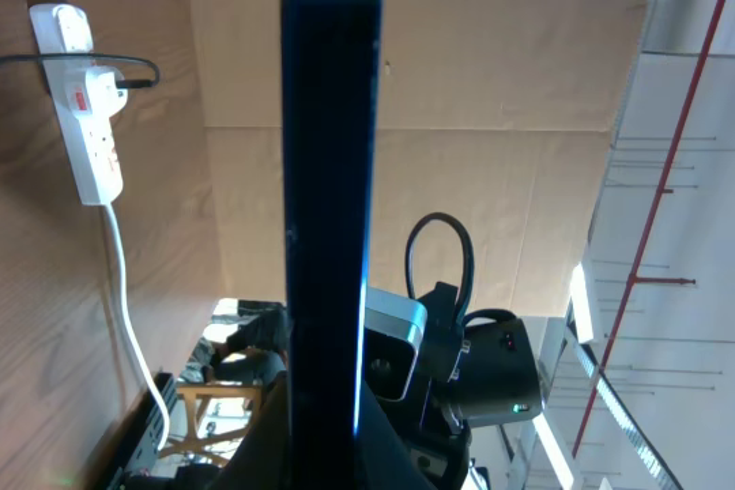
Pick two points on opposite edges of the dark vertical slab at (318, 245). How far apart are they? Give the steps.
Actual span ≈ 1.1 cm
Edges: (285, 245), (368, 245)
Apparent span = 368 - 285 = 83 px
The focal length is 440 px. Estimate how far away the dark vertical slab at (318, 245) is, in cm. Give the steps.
Depth = focal length · actual span / apparent span = 440 · 1.1 / 83 = 5.8 cm
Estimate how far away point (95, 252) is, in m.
0.54
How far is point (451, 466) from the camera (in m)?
0.20
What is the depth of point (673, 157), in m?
2.82
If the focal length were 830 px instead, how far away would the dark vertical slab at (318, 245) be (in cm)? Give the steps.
Depth = focal length · actual span / apparent span = 830 · 1.1 / 83 = 11.0 cm
